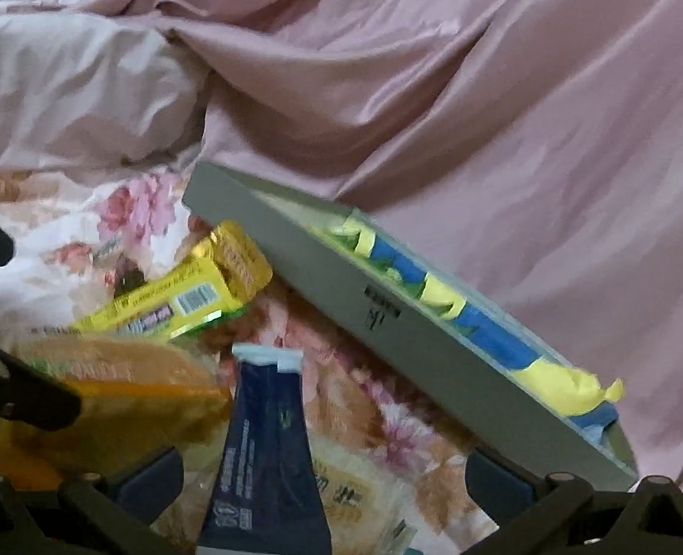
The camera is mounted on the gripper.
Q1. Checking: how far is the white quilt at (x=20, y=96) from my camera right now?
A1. 30.3 centimetres

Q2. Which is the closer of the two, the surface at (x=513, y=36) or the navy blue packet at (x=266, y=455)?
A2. the navy blue packet at (x=266, y=455)

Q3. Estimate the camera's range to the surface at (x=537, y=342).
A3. 42.0 centimetres

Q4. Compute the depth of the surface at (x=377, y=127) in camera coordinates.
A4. 50.9 centimetres

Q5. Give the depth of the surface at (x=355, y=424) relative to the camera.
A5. 25.8 centimetres

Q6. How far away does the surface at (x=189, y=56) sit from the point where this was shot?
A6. 43.0 centimetres

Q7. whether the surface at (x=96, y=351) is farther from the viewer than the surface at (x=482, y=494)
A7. yes

